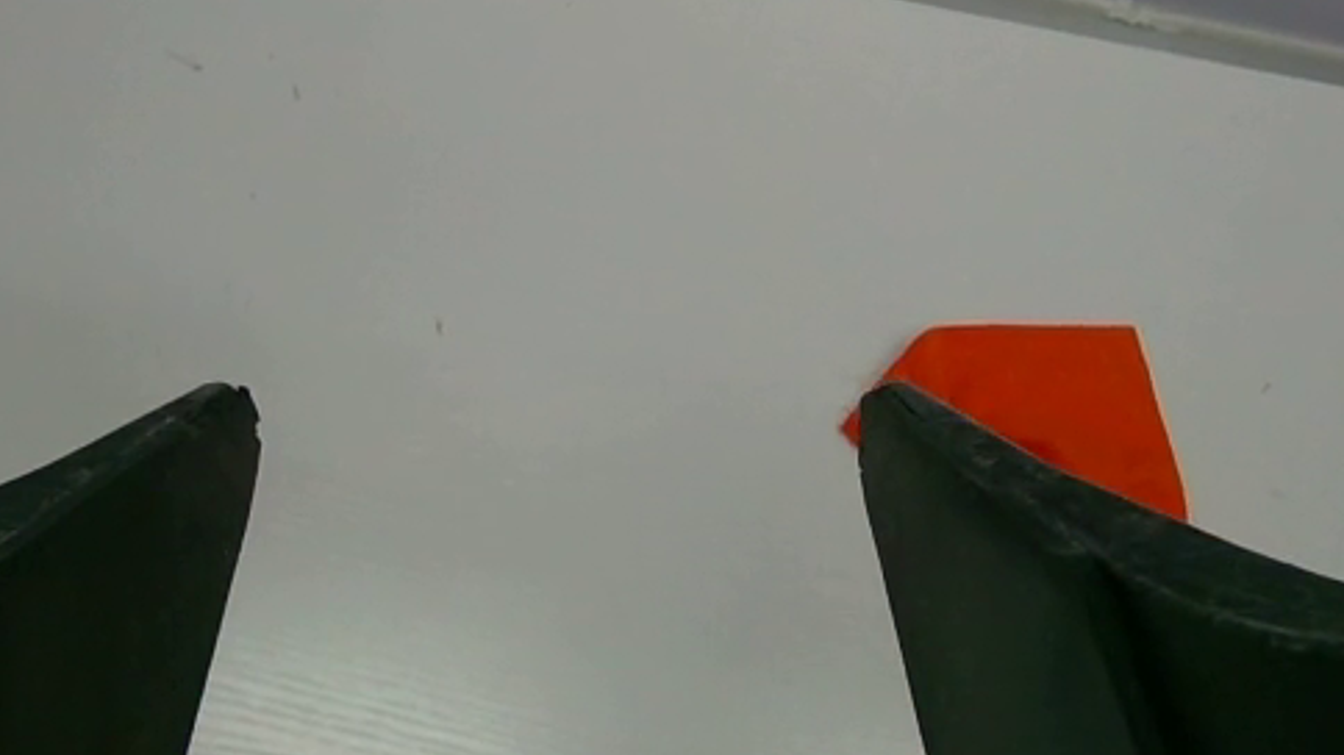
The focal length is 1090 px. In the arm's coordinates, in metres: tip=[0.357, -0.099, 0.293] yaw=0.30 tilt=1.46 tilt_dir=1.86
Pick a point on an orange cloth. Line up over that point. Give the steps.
Orange cloth: at (1067, 392)
Where the gripper would land: (509, 750)
Gap right in the image: about 0.232 m
Gap up in the image: about 0.141 m
Image right, in the arm's axes = (cos(yaw), sin(yaw)) = (cos(0.30), sin(0.30)) = (0.955, 0.296)
Image up, in the arm's axes = (-sin(yaw), cos(yaw)) = (-0.296, 0.955)
Move = gap right * image right + gap up * image up = 0.232 * (0.955, 0.296) + 0.141 * (-0.296, 0.955) = (0.180, 0.203) m
Goal = tip + move = (0.357, -0.099) + (0.180, 0.203) = (0.537, 0.104) m
Length of the move = sqrt(0.180^2 + 0.203^2) = 0.271 m
Lined up to begin with (within 0.02 m)? 0.271 >= 0.02, so no
